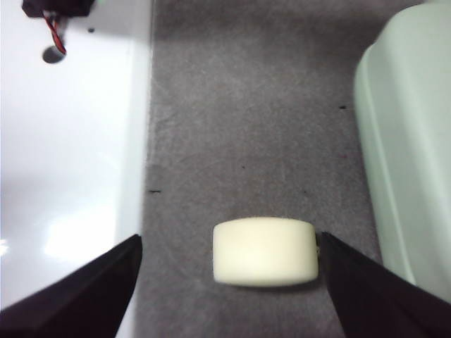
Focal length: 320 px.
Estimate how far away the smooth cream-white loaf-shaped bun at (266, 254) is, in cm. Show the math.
Actual size ≈ 3.8 cm
Opposite edges: (266, 217), (266, 287)
Apparent size = 287 - 217 = 70 px
Distance from the camera = focal length * actual size / apparent size = 320 * 3.8 / 70 = 17.4 cm
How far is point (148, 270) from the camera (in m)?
0.206
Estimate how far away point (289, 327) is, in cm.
19.4
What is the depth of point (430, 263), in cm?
13.6
